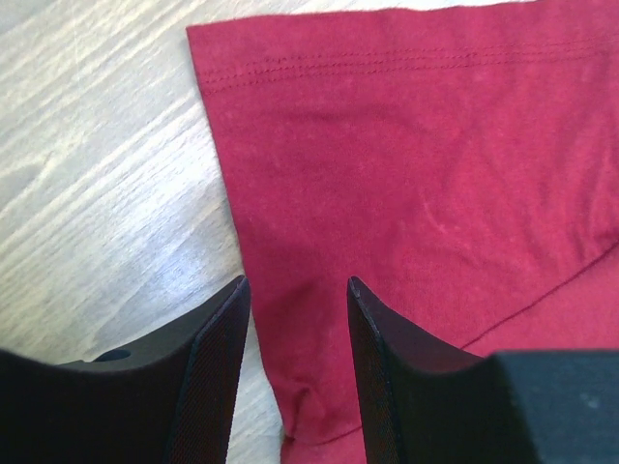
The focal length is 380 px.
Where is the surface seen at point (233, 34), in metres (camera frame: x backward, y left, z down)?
(-0.149, 0.031, -0.080)

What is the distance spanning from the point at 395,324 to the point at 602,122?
0.153 m

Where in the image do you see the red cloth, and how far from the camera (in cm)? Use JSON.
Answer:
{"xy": [406, 164], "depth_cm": 16.5}

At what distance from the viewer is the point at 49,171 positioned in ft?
0.493

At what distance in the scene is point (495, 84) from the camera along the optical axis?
0.164m

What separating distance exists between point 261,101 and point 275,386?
0.125 metres

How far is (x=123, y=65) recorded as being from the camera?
0.485 feet

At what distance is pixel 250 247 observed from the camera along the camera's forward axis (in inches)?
6.41

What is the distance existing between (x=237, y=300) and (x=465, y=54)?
0.453 feet

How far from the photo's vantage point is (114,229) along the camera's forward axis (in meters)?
0.156

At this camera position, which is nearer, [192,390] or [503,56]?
[192,390]

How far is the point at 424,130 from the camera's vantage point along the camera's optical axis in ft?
0.537

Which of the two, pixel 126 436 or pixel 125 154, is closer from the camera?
pixel 126 436

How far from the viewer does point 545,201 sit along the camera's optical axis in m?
0.174

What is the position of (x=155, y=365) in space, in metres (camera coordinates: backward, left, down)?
(-0.065, 0.027, 0.022)

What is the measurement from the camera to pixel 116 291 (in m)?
0.160

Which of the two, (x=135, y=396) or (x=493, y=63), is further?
(x=493, y=63)

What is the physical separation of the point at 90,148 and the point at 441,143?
0.481 feet
